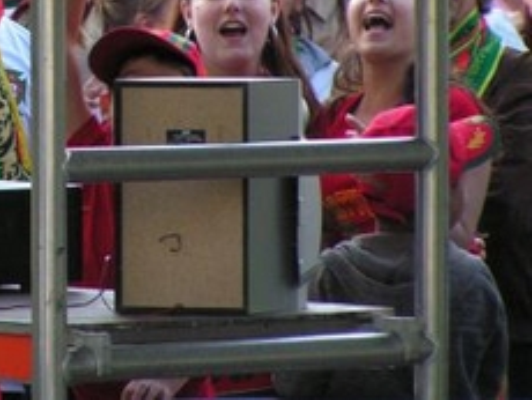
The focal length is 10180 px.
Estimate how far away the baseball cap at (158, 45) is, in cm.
1580.0
